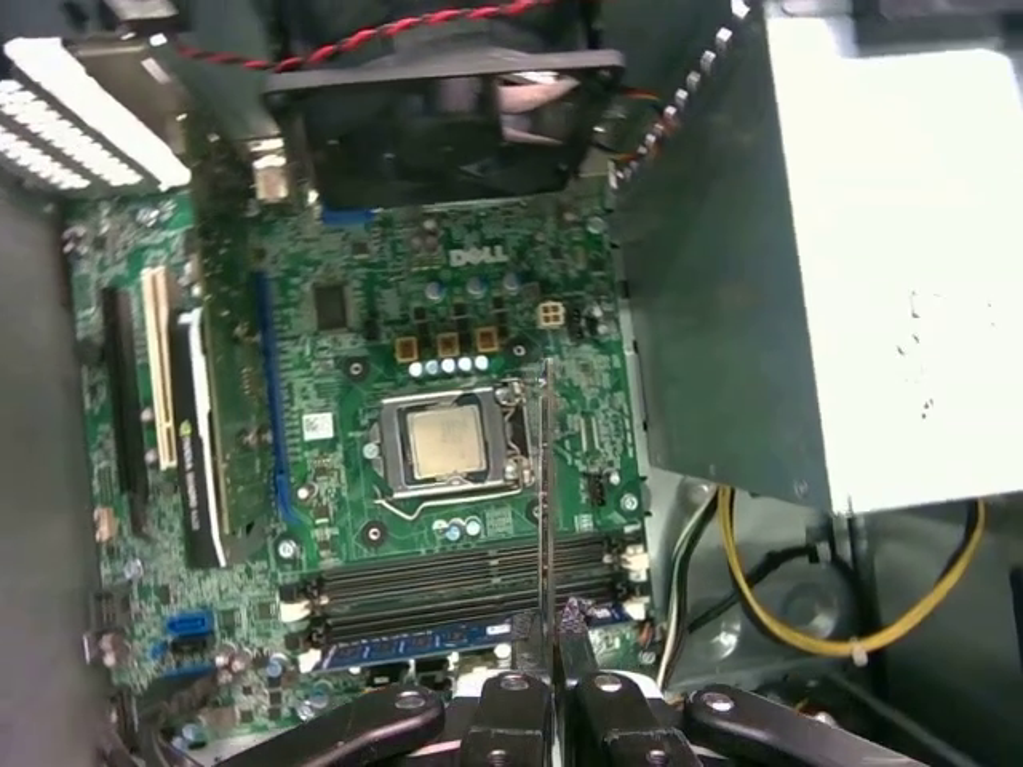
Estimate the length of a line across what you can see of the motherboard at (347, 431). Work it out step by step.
True span ≈ 24.5 cm
Edge pixels: (89, 448), (631, 413)
Apparent span = √((631 - 89)² + (448 - 413)²) = 543 px
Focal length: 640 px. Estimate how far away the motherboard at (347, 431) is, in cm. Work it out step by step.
Depth = focal length × true span / apparent span = 640 × 24.5 / 543 = 28.9 cm
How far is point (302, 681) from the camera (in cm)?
28.1
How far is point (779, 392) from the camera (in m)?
0.180
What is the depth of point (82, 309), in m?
0.278
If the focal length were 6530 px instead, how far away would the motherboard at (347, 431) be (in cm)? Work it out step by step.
Depth = focal length × true span / apparent span = 6530 × 24.5 / 543 = 294.6 cm
